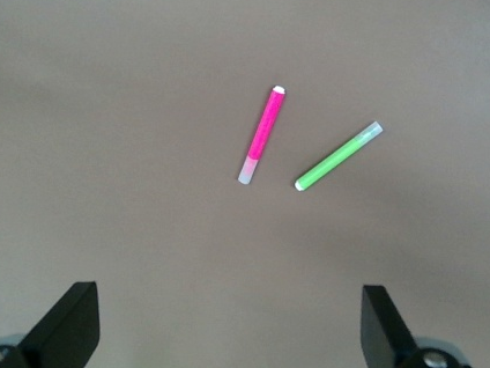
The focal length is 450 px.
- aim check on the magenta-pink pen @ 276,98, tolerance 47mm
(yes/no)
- no
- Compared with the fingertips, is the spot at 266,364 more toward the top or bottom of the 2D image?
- bottom
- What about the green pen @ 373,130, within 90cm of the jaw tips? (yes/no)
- yes
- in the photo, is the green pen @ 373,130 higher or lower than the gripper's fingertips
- higher
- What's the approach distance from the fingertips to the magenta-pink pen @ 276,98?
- 39.6cm
